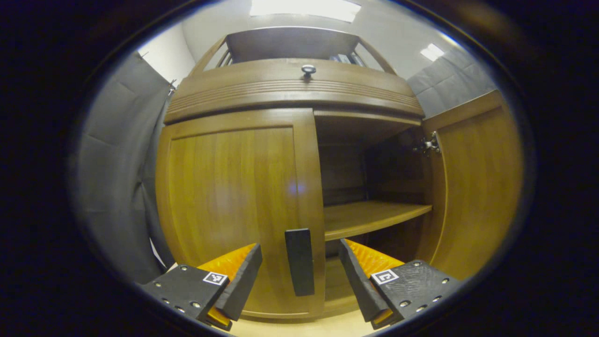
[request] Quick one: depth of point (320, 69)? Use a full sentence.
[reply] From where the picture was taken, point (320, 69) is about 25.4 cm away.
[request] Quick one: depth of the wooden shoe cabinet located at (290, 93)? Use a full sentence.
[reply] From where the picture was taken, the wooden shoe cabinet located at (290, 93) is about 23.2 cm away.
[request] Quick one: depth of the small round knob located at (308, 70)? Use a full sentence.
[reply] From where the picture was taken, the small round knob located at (308, 70) is about 22.7 cm away.
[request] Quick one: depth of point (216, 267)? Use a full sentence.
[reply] From where the picture was taken, point (216, 267) is about 8.2 cm away.
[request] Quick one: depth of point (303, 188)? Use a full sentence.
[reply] From where the picture was taken, point (303, 188) is about 21.8 cm away.
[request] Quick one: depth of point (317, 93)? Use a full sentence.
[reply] From where the picture was taken, point (317, 93) is about 23.8 cm away.
